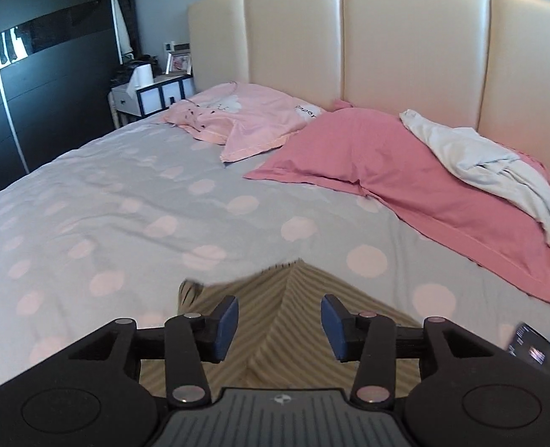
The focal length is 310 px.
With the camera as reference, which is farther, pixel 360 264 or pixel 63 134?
pixel 63 134

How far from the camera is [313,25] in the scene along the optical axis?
2.882 ft

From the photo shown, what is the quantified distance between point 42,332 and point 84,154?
861mm

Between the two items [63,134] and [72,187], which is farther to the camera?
[63,134]

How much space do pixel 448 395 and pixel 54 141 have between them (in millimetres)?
2298

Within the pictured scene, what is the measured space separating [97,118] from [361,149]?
1931mm

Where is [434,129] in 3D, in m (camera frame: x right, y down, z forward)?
(0.353, -0.209, 0.602)

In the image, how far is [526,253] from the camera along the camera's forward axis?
41.4 cm

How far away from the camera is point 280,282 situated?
1.429 ft

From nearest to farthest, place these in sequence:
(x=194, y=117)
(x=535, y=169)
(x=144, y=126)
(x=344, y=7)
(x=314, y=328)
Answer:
(x=314, y=328), (x=535, y=169), (x=344, y=7), (x=194, y=117), (x=144, y=126)

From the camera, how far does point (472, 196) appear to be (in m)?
0.488

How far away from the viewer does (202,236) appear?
1.885ft

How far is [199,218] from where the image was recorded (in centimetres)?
62.8

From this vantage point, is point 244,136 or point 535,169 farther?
point 244,136

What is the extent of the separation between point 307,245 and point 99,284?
37.8 centimetres

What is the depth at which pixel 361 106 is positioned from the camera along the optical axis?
0.923m

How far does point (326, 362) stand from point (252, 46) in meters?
1.176

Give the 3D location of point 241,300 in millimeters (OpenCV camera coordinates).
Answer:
(-45, 104, 411)

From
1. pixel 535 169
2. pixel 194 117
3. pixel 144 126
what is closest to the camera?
pixel 535 169

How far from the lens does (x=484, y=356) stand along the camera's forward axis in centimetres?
6.5

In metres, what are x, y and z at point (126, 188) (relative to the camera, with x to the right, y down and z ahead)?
(-0.400, -0.094, 0.770)

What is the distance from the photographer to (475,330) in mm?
349

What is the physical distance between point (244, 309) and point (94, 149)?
3.385 ft
